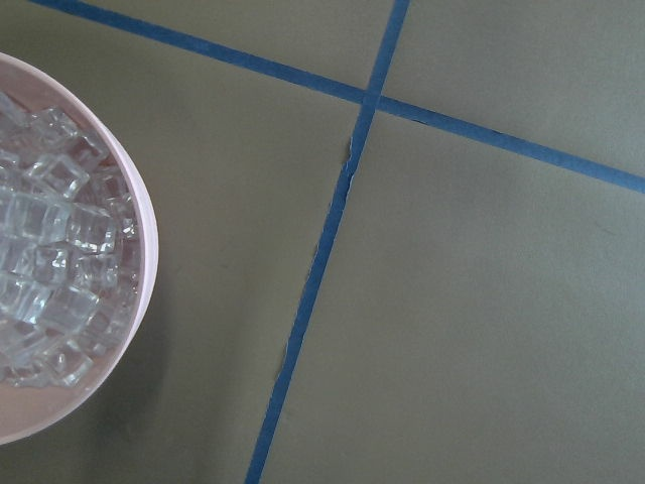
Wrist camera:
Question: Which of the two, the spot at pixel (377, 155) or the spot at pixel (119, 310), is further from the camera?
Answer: The spot at pixel (377, 155), it's more distant.

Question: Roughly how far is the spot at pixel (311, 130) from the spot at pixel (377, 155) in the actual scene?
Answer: About 48 mm.

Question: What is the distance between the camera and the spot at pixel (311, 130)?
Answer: Close to 319 mm.

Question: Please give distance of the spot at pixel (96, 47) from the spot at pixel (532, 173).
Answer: Estimated: 310 mm.

